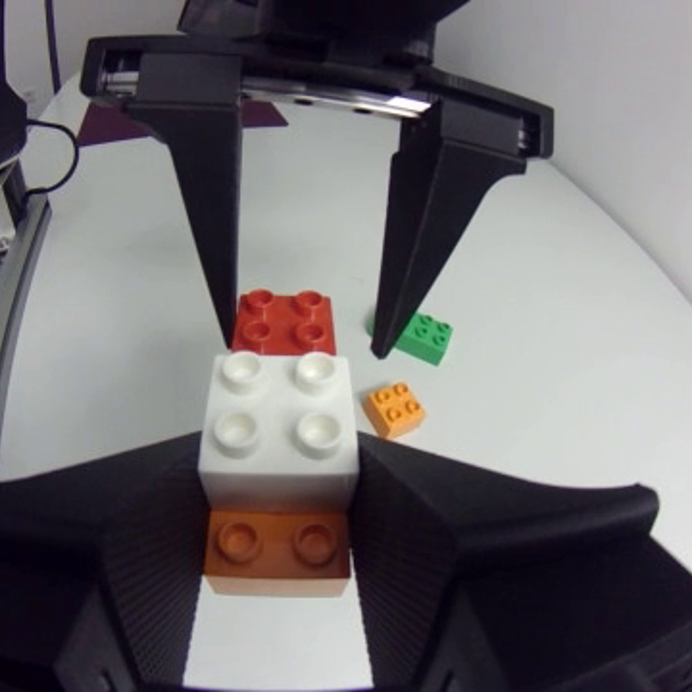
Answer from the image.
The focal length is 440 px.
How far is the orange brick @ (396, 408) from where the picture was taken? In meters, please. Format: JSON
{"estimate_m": 0.287}

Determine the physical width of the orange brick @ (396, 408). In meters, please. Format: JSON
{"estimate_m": 0.036}

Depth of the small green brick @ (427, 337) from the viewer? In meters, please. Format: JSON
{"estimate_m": 0.340}

